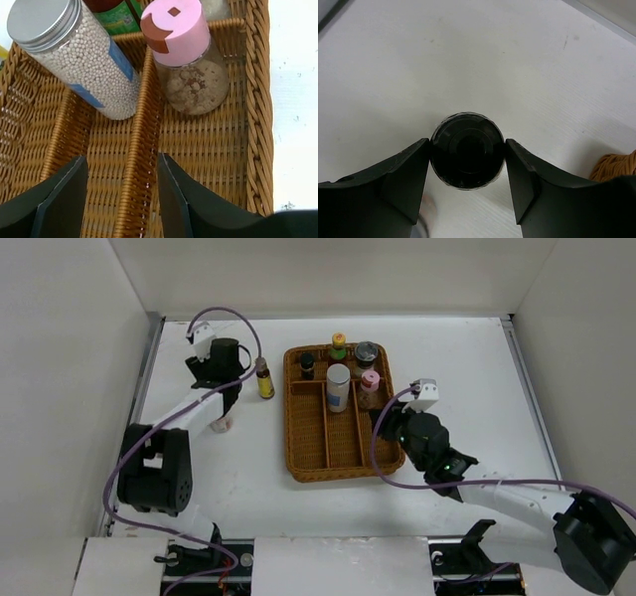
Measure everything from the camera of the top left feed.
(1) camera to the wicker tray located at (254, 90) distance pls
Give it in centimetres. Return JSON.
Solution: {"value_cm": 23.7}
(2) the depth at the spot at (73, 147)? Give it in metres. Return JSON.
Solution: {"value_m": 0.301}
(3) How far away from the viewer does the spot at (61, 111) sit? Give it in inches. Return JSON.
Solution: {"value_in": 11.4}
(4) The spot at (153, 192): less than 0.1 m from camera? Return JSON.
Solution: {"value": false}
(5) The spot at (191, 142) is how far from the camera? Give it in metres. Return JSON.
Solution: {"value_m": 0.289}
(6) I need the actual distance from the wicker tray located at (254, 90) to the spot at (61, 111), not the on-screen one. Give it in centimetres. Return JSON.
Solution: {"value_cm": 18.0}
